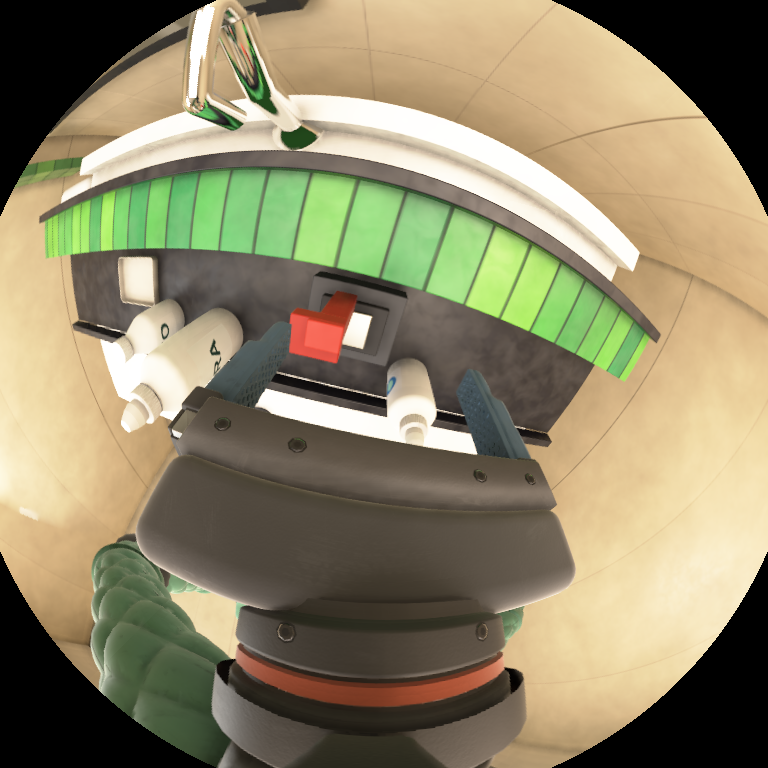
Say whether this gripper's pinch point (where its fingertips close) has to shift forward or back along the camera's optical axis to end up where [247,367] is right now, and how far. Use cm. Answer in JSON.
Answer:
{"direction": "back", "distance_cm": 5.7}

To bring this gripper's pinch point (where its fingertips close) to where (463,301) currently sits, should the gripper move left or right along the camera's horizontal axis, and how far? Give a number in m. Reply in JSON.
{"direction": "right", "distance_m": 0.093}

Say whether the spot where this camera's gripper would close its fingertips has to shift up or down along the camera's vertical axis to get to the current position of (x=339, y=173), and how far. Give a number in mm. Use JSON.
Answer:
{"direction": "up", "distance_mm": 182}

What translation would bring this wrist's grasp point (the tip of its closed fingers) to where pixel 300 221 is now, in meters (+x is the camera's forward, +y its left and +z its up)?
(0.066, 0.085, 0.156)

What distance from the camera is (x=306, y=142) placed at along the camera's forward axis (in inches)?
9.92

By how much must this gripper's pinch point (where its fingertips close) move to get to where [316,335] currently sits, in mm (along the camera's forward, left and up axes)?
(65, 58, 28)

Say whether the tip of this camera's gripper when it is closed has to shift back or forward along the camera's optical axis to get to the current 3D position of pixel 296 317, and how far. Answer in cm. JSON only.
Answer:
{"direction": "forward", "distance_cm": 6.1}

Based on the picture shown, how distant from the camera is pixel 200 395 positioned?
7.0 cm

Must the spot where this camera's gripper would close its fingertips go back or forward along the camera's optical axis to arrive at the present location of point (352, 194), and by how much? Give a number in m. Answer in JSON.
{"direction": "forward", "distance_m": 0.051}

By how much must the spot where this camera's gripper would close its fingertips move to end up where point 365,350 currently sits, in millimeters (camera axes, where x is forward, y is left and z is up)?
(196, 23, 32)

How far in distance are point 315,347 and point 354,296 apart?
0.106 metres

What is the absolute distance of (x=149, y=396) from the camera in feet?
0.662

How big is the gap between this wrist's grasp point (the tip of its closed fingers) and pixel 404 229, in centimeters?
16.2

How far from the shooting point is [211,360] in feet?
0.973

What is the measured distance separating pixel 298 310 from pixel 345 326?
0.048 meters

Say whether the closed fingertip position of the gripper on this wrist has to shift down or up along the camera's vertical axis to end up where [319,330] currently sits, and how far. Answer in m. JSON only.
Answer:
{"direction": "up", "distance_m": 0.032}

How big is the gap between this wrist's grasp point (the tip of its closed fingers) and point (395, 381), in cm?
21.5

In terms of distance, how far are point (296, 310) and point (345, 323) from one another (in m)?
0.048

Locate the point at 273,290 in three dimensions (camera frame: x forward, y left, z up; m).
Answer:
(0.346, 0.171, 0.144)

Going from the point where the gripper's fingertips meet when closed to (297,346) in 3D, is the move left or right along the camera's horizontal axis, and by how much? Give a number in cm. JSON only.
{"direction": "left", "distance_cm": 8.0}
